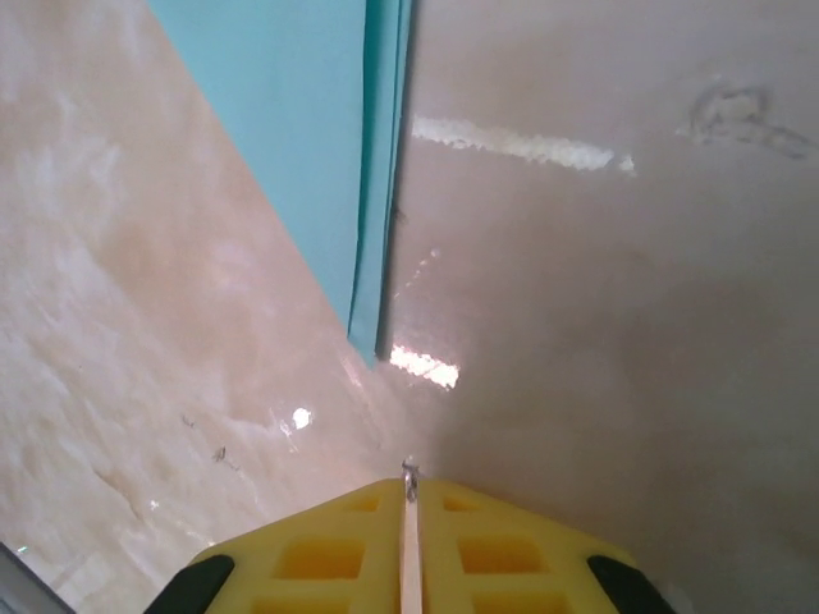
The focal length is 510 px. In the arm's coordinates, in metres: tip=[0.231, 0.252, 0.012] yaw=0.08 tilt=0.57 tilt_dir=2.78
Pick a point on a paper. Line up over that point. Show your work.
Paper: pixel (300, 77)
Where the gripper would land: (422, 493)
Offset right in the picture ≈ -0.023 m
Offset up in the picture ≈ 0.076 m
Picture right, in the arm's axes = (cos(yaw), sin(yaw)) = (cos(0.08), sin(0.08)) = (0.997, 0.080)
Picture up, in the arm's axes = (-sin(yaw), cos(yaw)) = (-0.080, 0.997)
Move = offset right · picture right + offset up · picture up = -0.023 · (0.997, 0.080) + 0.076 · (-0.080, 0.997) = (-0.029, 0.074) m
New position = tip + move = (0.231, 0.252) + (-0.029, 0.074) = (0.202, 0.326) m
Distance to move = √((-0.029)² + 0.074²) = 0.079 m
Already lined up (within 0.02 m)? 0.079 ≥ 0.02, so no
